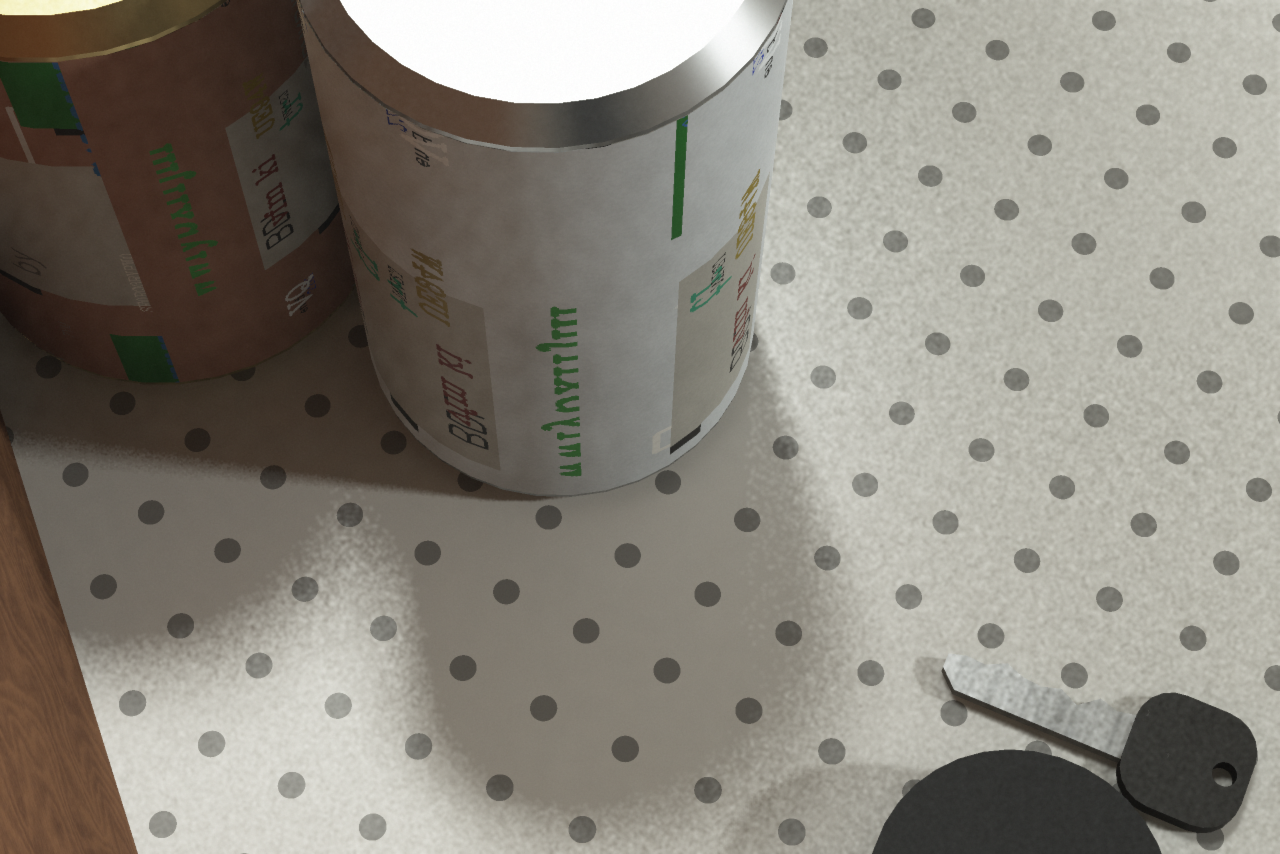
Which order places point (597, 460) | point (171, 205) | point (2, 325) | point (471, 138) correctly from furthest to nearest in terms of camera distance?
point (2, 325) > point (597, 460) > point (171, 205) > point (471, 138)

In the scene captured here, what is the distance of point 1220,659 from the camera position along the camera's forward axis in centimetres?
40.2

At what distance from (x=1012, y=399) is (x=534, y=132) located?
0.472 ft

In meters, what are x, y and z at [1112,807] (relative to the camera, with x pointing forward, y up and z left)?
(0.377, -0.058, -0.073)

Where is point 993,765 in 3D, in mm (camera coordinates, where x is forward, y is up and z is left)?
(380, -52, -55)

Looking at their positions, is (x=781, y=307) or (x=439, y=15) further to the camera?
(x=781, y=307)

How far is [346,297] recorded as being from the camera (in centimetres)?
42.2

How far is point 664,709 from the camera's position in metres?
0.398

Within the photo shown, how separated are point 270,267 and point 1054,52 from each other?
0.501 feet

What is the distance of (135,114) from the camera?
33.9 centimetres

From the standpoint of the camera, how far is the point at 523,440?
388 millimetres

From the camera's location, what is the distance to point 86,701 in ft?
1.280

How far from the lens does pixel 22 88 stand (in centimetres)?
32.9

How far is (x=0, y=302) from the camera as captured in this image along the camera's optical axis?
0.411 meters

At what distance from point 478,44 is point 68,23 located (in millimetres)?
57

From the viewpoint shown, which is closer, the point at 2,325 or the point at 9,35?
the point at 9,35

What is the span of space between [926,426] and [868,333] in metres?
0.020

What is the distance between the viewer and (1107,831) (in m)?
0.376

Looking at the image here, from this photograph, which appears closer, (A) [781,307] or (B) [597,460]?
(B) [597,460]

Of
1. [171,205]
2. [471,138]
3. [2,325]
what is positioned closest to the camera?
[471,138]

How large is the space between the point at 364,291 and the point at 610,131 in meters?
0.086

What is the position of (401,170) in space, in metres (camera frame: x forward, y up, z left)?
(0.320, 0.033, 0.031)

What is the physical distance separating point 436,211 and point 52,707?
8.8cm
